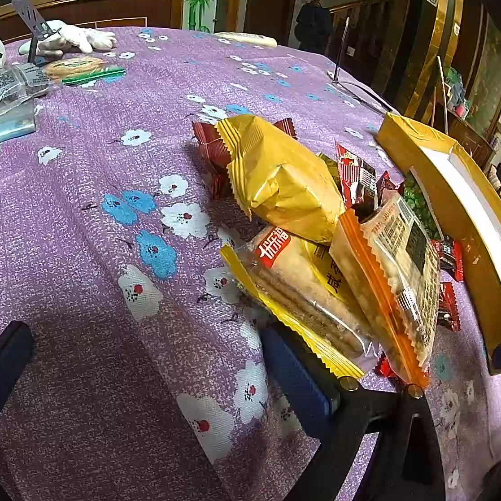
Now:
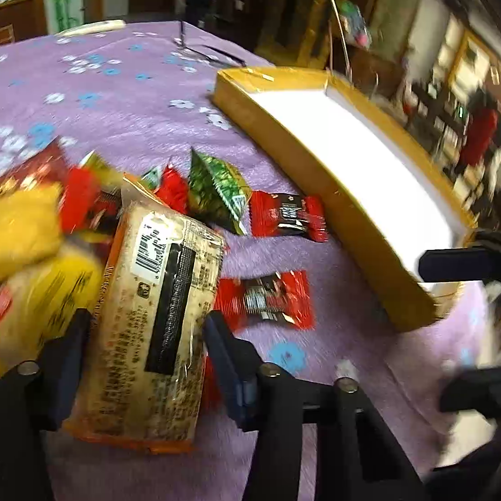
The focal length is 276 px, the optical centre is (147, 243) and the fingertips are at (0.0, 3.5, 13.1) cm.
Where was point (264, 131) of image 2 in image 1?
[424, 177]
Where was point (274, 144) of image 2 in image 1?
[431, 190]
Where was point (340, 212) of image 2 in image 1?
[474, 259]
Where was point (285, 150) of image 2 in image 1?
[439, 198]
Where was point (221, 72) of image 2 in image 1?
[389, 115]
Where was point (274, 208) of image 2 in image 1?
[437, 242]
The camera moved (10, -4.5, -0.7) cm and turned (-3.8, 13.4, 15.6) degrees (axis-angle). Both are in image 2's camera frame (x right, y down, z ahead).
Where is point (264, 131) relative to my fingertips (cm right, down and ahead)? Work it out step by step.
Match in image 1: (424, 177)
Lens distortion: too large to triangulate
Depth by eye ≈ 21.9 cm
Right of the camera ≈ 10.6 cm
Down from the camera ≈ -10.2 cm
Offset = (right, down, depth) - fingertips = (10.6, -10.2, 21.9) - (0.0, 3.5, 13.1) = (10.6, -13.7, 8.8) cm
Between the fingers? no
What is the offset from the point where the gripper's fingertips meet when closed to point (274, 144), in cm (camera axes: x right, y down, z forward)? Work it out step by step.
Match in image 1: (431, 190)
Lens distortion: too large to triangulate
Depth by eye ≈ 21.4 cm
Right of the camera ≈ 11.3 cm
Down from the camera ≈ -8.8 cm
Offset = (right, down, depth) - fingertips = (11.3, -8.8, 21.4) - (0.0, 3.5, 13.1) = (11.3, -12.3, 8.3) cm
Between the fingers? no
